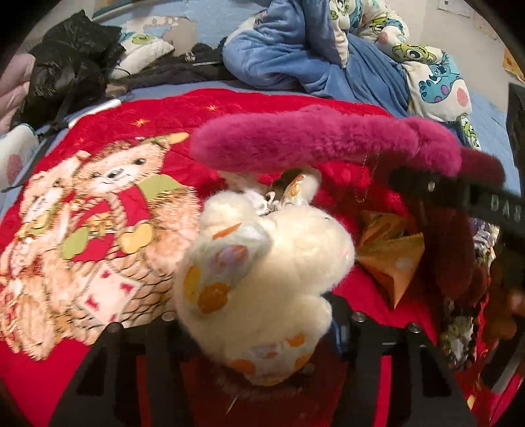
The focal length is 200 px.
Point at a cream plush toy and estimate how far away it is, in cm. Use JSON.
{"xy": [262, 279], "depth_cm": 7.0}
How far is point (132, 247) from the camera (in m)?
0.13
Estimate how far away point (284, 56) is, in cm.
43.6
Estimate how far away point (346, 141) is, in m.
0.10
